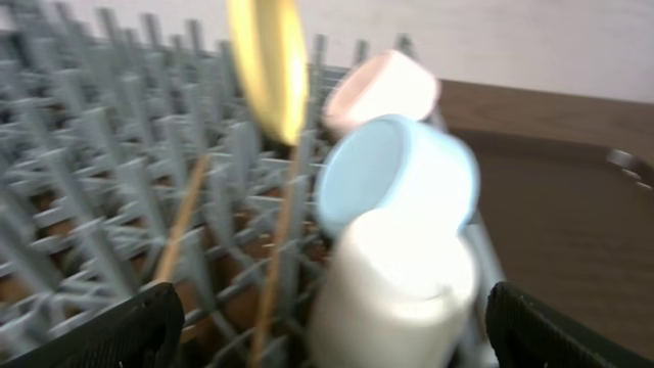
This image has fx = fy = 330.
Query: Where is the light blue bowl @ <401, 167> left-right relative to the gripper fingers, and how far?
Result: right 0.043m
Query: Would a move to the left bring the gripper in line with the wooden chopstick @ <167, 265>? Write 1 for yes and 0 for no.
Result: 1
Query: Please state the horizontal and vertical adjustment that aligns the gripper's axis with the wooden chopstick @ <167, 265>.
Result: left 0.085m and down 0.043m
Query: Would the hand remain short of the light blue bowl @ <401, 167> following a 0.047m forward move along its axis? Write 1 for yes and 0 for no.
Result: 1
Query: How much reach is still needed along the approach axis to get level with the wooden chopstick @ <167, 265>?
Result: 0.067m
